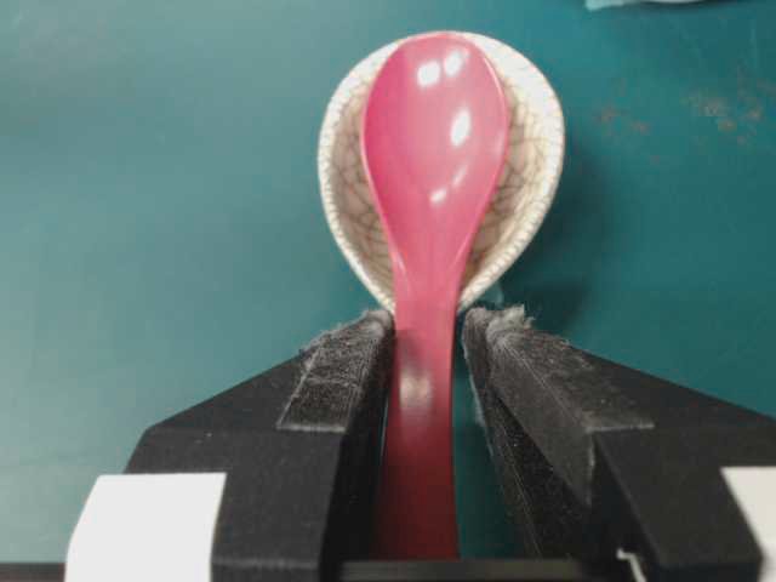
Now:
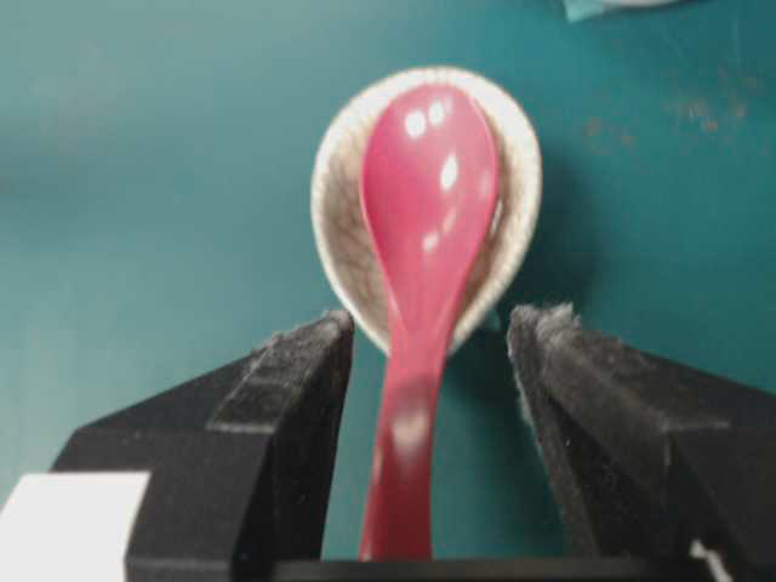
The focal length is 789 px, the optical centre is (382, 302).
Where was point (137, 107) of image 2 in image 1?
[131, 45]
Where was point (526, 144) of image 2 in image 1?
[549, 114]
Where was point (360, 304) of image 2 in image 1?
[363, 259]
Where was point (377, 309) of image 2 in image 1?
[380, 266]
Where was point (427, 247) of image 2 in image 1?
[435, 203]
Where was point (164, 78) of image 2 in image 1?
[162, 20]
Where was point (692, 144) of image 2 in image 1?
[708, 140]
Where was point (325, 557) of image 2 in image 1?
hidden
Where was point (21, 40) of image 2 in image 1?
out of view
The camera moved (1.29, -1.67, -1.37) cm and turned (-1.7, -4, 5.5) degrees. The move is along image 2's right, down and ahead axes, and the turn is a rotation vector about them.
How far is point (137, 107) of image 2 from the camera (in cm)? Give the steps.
Same point in image 1: (131, 45)
Lens distortion: small
Without the rotation = (131, 45) rotated by (1.7, 4, -5.5) degrees = (164, 47)
Disparity in y = 47 - 107 = -60 px
Pixels from centre = 47 - 302 = -255 px
Depth = (focal length * move down - pixels from centre * move ahead) / disparity = (789 * (-1.67) - (-255) * (-1.37)) / (-60) = (-1317.63 - 349.35) / (-60) = -1666.98 / (-60) = 27.8 cm
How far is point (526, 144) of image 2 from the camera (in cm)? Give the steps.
Same point in image 1: (549, 114)
Lens distortion: small
Without the rotation = (549, 114) rotated by (1.7, 4, -5.5) degrees = (588, 67)
Disparity in y = 67 - 144 = -77 px
Pixels from centre = 67 - 302 = -235 px
Depth = (focal length * move down - pixels from centre * move ahead) / disparity = (789 * (-1.67) - (-235) * (-1.37)) / (-77) = (-1317.63 - 321.95) / (-77) = -1639.58 / (-77) = 21.3 cm
